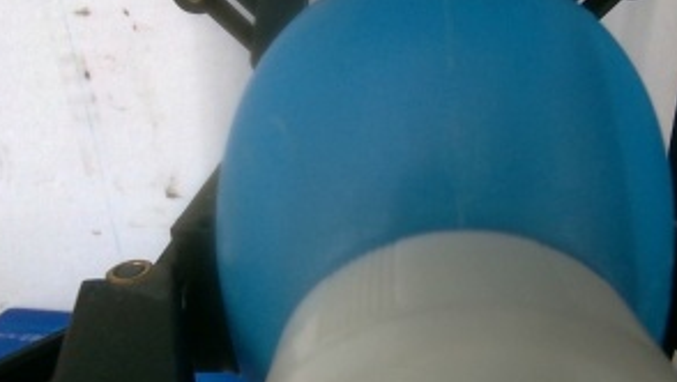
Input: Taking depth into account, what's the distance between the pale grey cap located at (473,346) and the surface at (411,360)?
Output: 0.7 centimetres
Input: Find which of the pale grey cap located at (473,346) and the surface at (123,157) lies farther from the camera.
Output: the surface at (123,157)
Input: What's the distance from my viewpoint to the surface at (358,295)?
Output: 6.5 centimetres
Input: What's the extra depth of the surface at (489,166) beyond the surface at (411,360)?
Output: 2.2 centimetres
